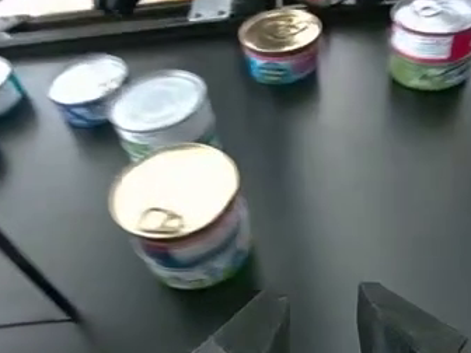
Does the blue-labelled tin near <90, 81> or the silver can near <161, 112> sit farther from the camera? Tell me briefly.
the blue-labelled tin
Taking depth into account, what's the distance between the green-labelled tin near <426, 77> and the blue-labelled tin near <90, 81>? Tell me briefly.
34.8 cm
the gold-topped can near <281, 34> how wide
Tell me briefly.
Looks like 7.8 cm.
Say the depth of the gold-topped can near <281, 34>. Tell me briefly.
Roughly 48.1 cm.
